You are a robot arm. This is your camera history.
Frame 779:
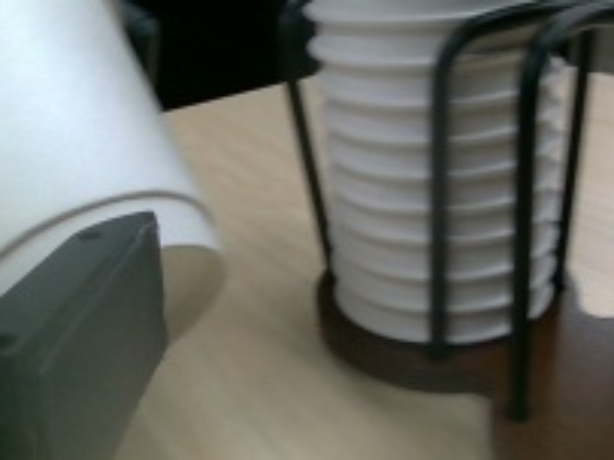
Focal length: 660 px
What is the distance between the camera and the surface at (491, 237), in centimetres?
21.4 cm.

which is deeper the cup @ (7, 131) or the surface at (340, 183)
The surface at (340, 183).

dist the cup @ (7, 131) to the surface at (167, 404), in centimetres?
13.0 cm.

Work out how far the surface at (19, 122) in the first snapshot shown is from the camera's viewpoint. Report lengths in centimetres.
15.0 cm.

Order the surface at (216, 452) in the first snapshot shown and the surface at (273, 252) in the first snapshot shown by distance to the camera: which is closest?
The surface at (216, 452) in the first snapshot shown.

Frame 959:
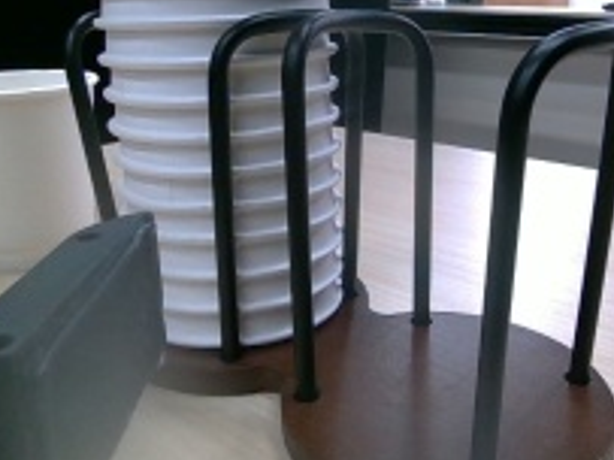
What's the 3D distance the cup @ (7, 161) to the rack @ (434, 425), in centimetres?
23.7 cm.

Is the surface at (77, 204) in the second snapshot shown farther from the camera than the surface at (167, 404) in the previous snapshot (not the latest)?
Yes.

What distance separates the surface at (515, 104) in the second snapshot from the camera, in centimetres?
13.2 cm.

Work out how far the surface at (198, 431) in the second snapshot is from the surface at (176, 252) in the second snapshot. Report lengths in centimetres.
6.0 cm.

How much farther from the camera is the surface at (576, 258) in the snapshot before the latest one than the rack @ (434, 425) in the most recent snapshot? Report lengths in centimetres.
10.1 cm.

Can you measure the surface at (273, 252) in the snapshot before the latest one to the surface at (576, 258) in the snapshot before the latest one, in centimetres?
14.7 cm.

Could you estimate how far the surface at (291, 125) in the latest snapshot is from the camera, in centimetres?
18.6 cm.

